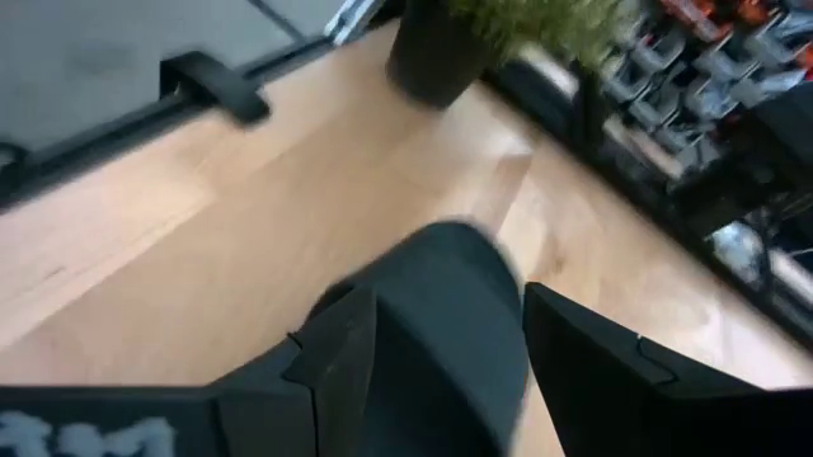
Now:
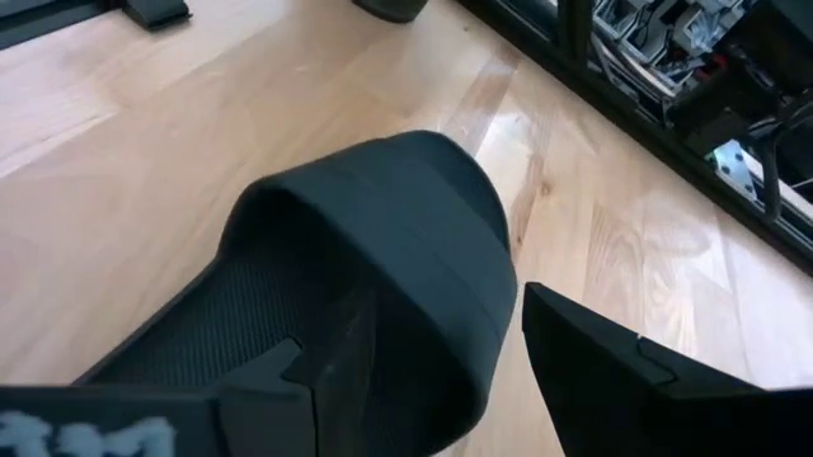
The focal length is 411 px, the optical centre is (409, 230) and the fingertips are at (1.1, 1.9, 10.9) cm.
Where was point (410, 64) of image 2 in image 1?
[444, 148]
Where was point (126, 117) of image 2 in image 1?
[222, 203]
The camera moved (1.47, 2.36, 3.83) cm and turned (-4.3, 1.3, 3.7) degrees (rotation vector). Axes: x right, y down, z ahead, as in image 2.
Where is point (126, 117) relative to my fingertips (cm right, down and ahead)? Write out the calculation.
Match in image 1: (222, 203)
Lens distortion: small
Corrected for the turn = (222, 203) rotated by (4.3, -1.3, -3.7) degrees = (207, 184)
Shift in x = 207 - 126 = 81 px
Pixels from centre = 207 - 409 = -202 px
Depth = (focal length * move right - pixels from centre * move ahead) / shift = (411 * 1.47 - (-202) * 3.83) / 81 = (604.17 - (-773.66)) / 81 = 1377.83 / 81 = 17.0 cm
Right of the camera: about -11.9 cm
Down from the camera: about -4.8 cm
Offset = (right, down, depth) - fingertips = (-11.9, -4.8, 17.0) - (1.1, 1.9, 10.9) = (-13.0, -6.7, 6.1) cm
Is that point where the fingertips would close? no
